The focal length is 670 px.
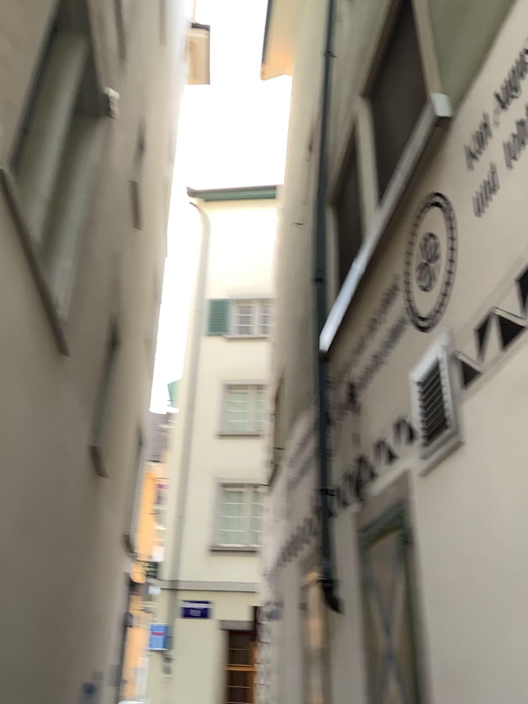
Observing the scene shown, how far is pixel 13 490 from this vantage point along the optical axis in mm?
3646

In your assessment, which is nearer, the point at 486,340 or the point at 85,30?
the point at 486,340

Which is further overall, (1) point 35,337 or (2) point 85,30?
(2) point 85,30

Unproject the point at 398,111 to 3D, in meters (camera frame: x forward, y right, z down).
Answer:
(4.04, 0.81, -1.45)

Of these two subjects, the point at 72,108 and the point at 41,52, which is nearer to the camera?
the point at 41,52

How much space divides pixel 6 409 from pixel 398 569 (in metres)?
2.19

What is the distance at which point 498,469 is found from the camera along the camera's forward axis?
8.10 ft

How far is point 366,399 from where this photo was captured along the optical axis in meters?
4.41

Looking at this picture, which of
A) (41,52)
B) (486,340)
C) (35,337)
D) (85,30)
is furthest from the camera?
(85,30)

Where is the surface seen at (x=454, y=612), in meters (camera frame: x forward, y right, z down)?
(2.78, 0.78, 1.07)

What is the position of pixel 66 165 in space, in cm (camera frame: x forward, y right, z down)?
(480, -142, -134)

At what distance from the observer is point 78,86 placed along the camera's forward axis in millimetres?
4749

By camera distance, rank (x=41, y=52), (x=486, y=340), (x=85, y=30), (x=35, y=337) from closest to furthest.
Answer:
(x=486, y=340)
(x=35, y=337)
(x=41, y=52)
(x=85, y=30)

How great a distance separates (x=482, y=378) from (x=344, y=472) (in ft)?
8.03

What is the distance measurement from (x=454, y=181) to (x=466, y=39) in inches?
24.2

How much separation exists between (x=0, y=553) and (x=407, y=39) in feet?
12.1

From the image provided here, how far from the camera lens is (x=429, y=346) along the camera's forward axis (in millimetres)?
3212

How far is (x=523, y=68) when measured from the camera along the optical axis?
248 cm

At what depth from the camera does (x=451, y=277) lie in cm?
305

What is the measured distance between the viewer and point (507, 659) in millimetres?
2307

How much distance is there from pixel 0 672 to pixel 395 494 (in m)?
2.33

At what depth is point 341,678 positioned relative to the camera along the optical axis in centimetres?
462

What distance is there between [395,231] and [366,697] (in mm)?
2773
